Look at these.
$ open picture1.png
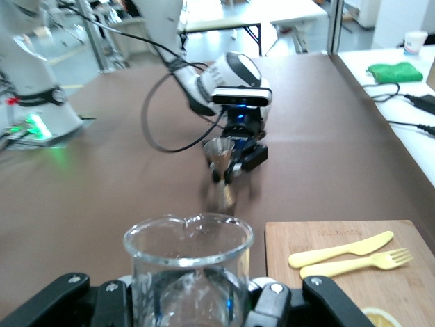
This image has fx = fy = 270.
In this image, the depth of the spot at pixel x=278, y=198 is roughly 53.5 centimeters.
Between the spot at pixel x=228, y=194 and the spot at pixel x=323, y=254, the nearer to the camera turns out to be the spot at pixel x=323, y=254.
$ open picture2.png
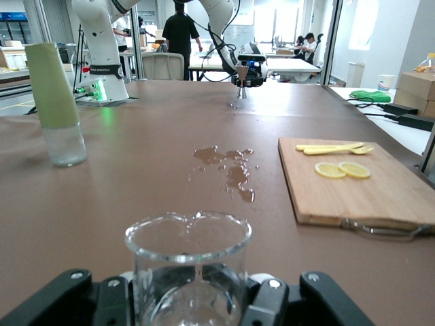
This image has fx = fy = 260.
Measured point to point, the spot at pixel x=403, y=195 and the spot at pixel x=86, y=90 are 108.6 centimeters apart.
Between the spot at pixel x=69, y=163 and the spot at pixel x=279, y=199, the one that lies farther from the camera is the spot at pixel x=69, y=163.
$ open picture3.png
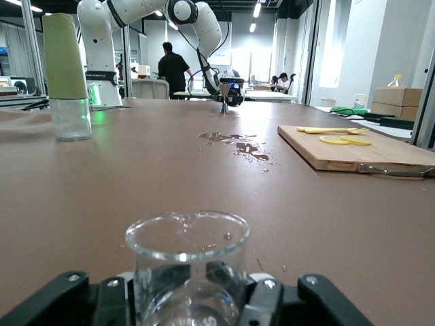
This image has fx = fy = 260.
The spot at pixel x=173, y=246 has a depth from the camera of 13.5 centimeters.
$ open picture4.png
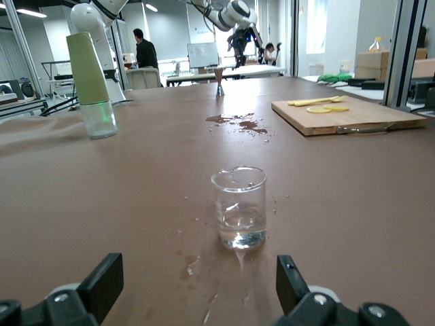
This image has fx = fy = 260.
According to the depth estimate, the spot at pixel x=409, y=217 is 24.8 centimeters from the camera.
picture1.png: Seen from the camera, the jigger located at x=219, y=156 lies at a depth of 45.3 centimeters.
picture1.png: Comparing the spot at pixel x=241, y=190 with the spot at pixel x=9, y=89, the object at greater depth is the spot at pixel x=9, y=89.
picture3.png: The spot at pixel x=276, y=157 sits 45.8 centimeters from the camera.
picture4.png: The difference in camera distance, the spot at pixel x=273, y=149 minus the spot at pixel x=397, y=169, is 11.0 centimeters.
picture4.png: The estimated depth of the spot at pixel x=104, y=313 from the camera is 12.5 centimeters.
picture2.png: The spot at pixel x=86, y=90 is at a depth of 103.9 centimeters.
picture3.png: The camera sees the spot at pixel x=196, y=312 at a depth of 10.3 centimeters.
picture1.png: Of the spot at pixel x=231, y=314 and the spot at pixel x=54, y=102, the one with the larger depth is the spot at pixel x=54, y=102.
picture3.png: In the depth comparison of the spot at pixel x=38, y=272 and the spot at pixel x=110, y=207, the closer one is the spot at pixel x=38, y=272.
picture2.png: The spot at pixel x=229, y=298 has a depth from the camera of 9.6 centimeters.
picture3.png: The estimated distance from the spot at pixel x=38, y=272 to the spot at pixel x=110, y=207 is 9.5 centimeters.
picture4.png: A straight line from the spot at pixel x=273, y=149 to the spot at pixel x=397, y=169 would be 18.4 centimeters long.
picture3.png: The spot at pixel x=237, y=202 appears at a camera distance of 28.5 centimeters.
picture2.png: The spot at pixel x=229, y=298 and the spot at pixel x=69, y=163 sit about 55.1 centimeters from each other.
